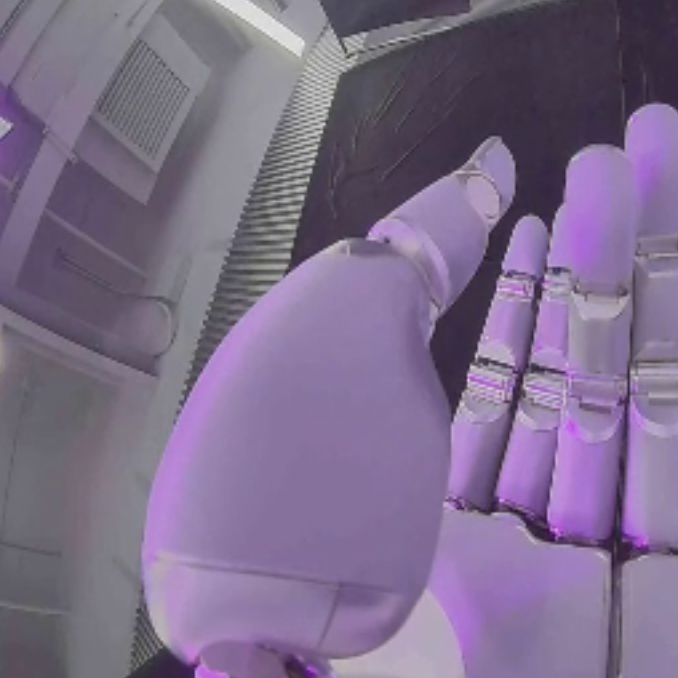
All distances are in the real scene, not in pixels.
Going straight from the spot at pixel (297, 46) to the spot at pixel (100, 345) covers 5.0 ft.
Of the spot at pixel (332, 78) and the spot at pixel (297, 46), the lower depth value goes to the spot at pixel (332, 78).
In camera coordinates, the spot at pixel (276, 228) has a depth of 4.2 ft.
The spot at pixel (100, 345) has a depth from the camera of 5.1 ft.
